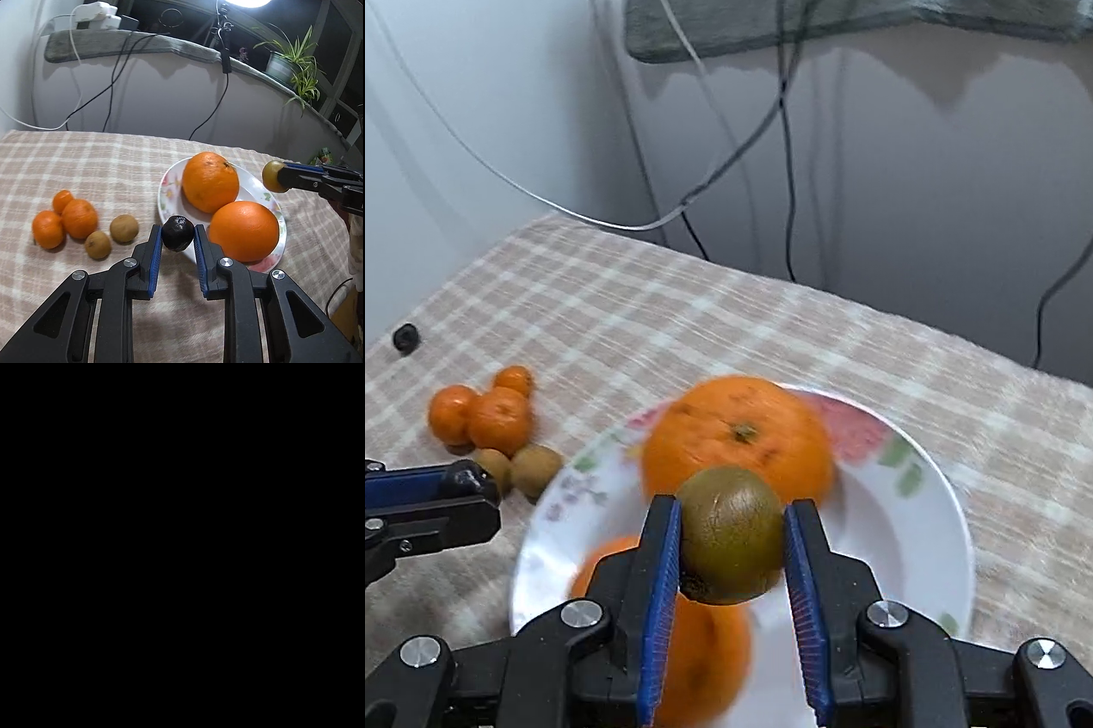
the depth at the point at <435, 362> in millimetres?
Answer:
About 366 millimeters
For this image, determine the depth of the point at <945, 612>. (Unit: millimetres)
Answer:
About 159 millimeters
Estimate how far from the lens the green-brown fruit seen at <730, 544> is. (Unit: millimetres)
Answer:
About 116 millimeters
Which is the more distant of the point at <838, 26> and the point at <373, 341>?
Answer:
The point at <373, 341>
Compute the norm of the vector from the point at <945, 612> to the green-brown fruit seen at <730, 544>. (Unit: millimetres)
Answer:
About 97 millimeters
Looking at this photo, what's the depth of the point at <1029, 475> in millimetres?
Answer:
About 219 millimeters
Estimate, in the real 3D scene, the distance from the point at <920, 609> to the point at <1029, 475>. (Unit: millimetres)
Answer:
About 97 millimeters
